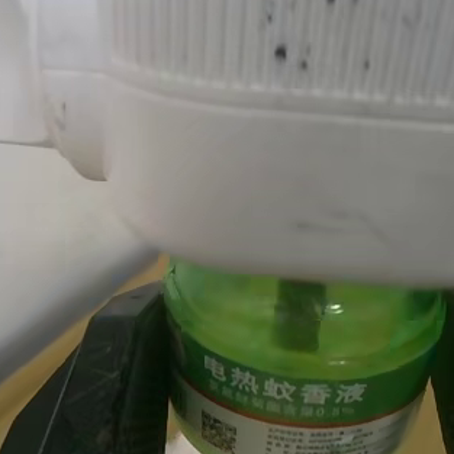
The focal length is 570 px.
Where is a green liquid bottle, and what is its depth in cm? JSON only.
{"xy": [299, 388], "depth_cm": 6.8}
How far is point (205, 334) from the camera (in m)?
0.071
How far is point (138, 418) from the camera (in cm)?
6.7
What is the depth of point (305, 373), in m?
0.067
